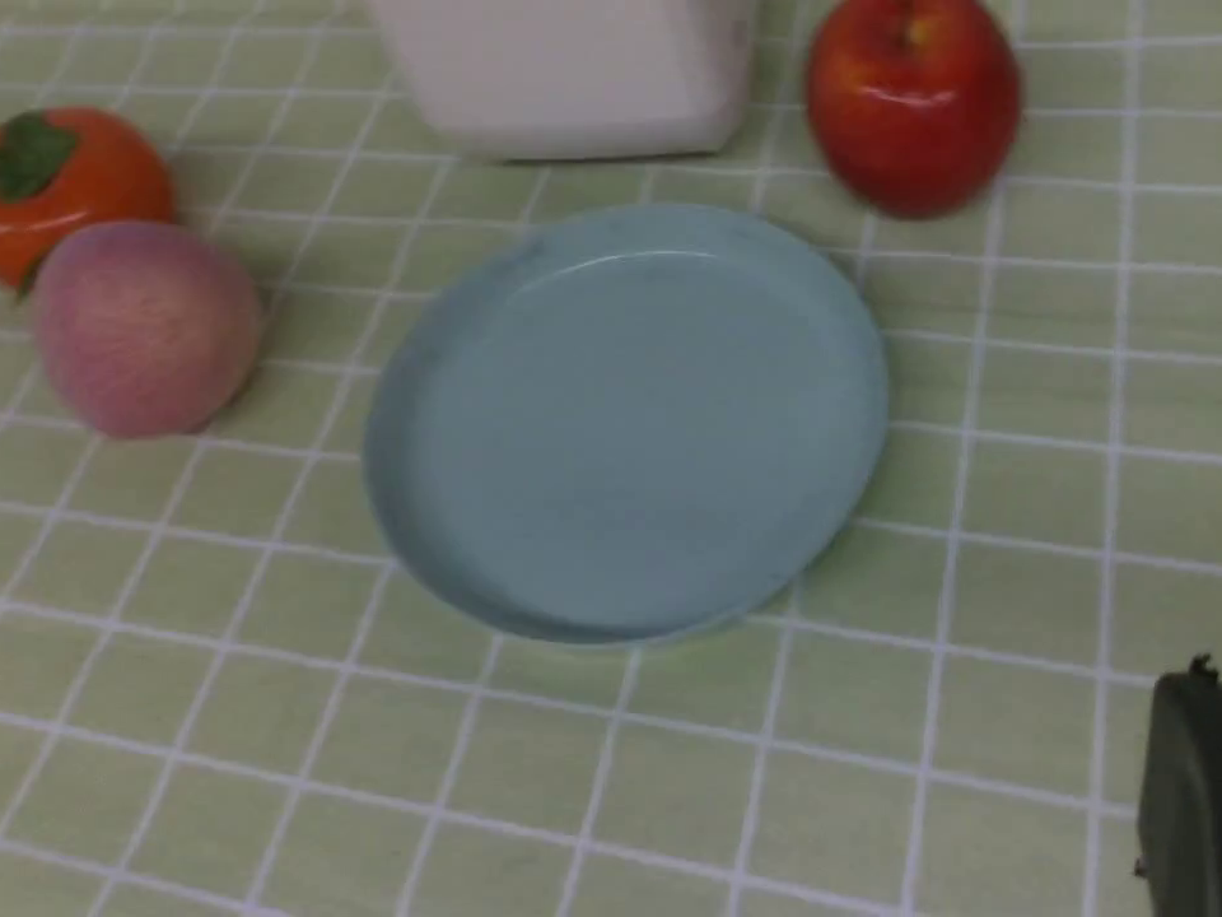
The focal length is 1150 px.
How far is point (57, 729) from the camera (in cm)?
39.6
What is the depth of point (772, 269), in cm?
43.3
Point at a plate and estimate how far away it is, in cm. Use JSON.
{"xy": [628, 422], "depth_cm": 41.8}
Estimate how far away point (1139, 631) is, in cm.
34.6
